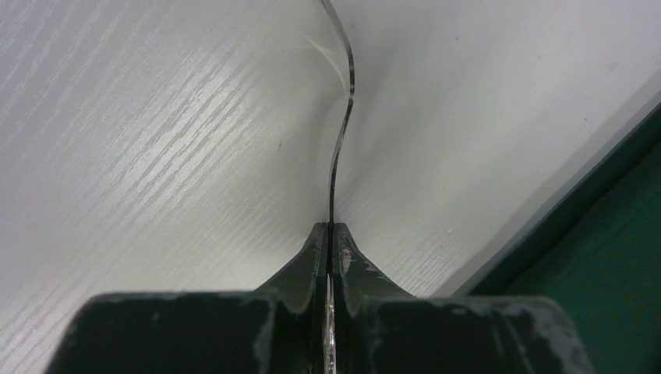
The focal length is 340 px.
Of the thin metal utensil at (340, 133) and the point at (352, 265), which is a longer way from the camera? The thin metal utensil at (340, 133)
